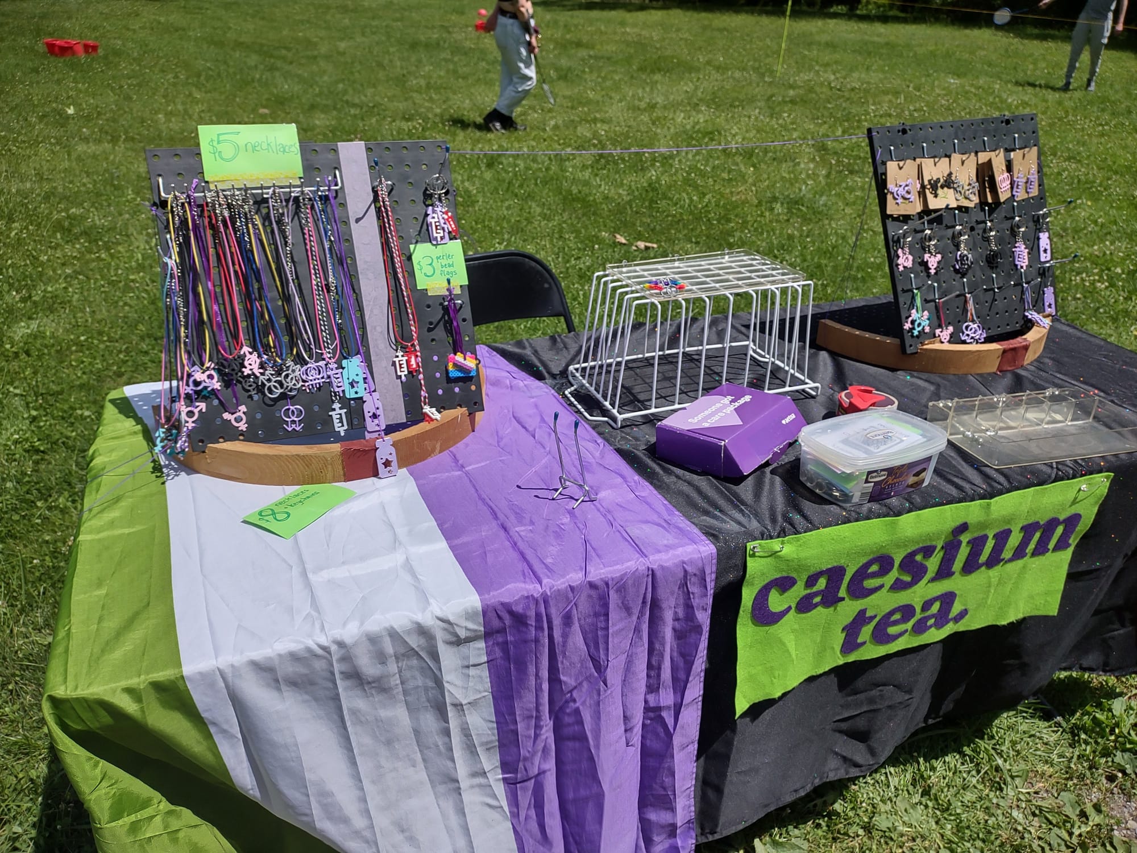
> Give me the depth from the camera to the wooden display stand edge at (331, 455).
1.38 meters
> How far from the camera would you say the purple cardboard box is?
1.41 meters
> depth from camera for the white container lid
1.41 meters
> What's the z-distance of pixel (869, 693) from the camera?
1.51 meters
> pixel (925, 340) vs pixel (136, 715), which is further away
Pixel (925, 340)
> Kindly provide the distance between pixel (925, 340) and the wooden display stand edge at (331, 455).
0.90 meters
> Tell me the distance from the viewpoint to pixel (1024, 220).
1.78 meters
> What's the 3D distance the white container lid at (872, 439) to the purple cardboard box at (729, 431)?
0.17 meters
